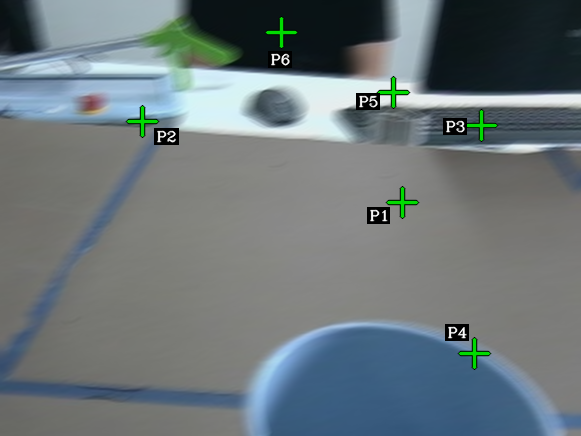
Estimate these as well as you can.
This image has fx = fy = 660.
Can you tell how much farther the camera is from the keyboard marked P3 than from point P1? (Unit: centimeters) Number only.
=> 49.1
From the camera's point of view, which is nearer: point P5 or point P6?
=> point P5
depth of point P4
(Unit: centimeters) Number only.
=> 18.8
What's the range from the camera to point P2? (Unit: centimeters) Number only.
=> 94.6
